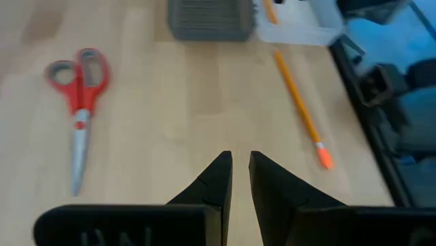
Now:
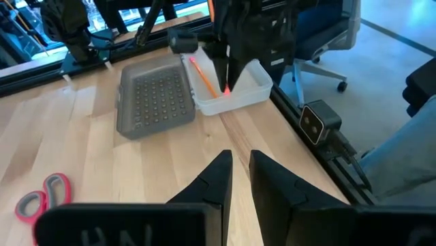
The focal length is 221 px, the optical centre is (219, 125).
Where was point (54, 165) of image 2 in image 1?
[84, 38]
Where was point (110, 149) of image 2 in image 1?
[151, 41]
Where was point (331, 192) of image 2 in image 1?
[365, 152]
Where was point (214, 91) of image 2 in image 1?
[274, 15]
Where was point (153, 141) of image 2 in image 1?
[201, 48]
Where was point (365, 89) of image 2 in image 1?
hidden
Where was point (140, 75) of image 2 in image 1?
out of view
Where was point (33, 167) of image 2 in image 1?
[60, 34]
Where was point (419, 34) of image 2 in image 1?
out of view
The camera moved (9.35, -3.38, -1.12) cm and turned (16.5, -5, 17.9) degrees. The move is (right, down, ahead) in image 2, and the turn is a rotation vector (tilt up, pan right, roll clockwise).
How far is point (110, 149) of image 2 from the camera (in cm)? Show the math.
Match in image 1: (151, 41)
Lens distortion: small
With the camera's turn undone = (151, 41) rotated by (-16.5, 5, -17.9) degrees = (163, 128)
Disparity in x = 163 - 110 = 53 px
Pixels from centre = 163 - 219 = -56 px
Depth = (focal length · move right - pixels from centre · move ahead) / disparity = (221 · 9.35 - (-56) · (-1.12)) / 53 = (2066.35 - 62.72) / 53 = 2003.63 / 53 = 37.8 cm
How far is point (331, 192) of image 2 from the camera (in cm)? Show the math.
Match in image 1: (365, 152)
Lens distortion: small
With the camera's turn undone = (365, 152) rotated by (-16.5, 5, -17.9) degrees = (415, 167)
Disparity in x = 415 - 331 = 84 px
Pixels from centre = 415 - 219 = 196 px
Depth = (focal length · move right - pixels from centre · move ahead) / disparity = (221 · 9.35 - 196 · (-1.12)) / 84 = (2066.35 - (-219.52)) / 84 = 2285.87 / 84 = 27.2 cm
